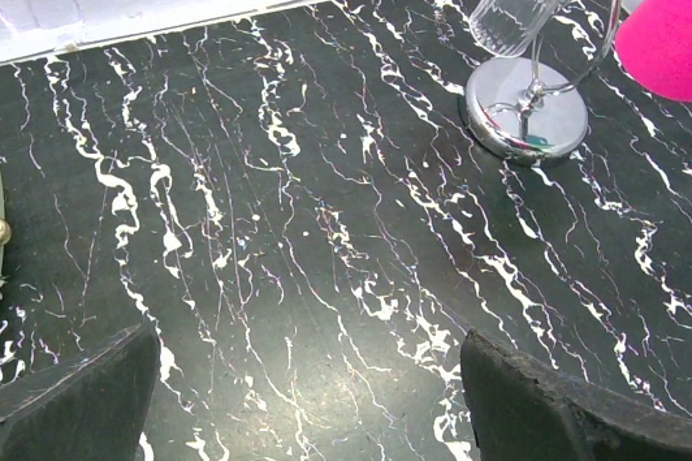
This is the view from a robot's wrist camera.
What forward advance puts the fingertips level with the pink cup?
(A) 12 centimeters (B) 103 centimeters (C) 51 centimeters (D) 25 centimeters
D
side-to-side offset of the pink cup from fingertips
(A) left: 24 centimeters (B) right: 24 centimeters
B
